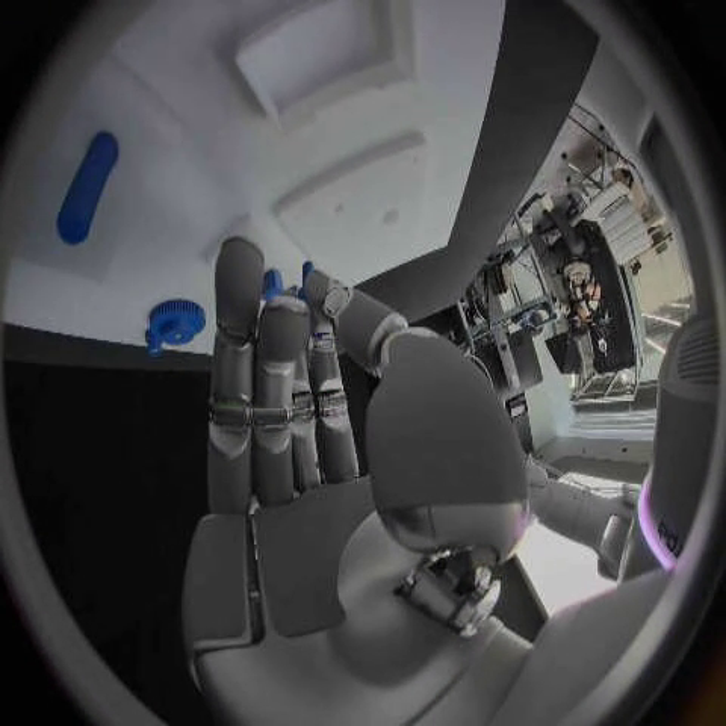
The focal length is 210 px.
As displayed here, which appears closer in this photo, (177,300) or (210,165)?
(210,165)

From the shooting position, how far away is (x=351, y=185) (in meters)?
0.122

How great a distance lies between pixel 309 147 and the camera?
0.294ft

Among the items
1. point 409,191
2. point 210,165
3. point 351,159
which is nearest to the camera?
point 210,165

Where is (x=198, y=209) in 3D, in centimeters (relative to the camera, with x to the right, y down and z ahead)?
(-9.9, -7.7, 9.0)

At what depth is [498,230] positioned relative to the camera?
248 millimetres

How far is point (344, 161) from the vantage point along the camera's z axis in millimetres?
105

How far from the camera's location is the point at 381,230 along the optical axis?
0.182m

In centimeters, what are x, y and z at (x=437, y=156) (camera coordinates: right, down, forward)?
(6.0, -12.4, 11.5)

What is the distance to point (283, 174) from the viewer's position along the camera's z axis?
0.100 m

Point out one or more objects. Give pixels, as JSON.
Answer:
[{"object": "long blue rounded bar", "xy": [85, 186]}]

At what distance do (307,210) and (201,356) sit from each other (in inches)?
11.05

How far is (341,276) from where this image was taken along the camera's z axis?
0.241 metres

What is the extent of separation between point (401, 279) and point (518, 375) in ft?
4.174

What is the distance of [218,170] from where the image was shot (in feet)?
0.254

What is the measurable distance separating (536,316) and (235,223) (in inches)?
69.75

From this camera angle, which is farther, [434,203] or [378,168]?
[434,203]

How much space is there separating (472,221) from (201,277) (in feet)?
1.014
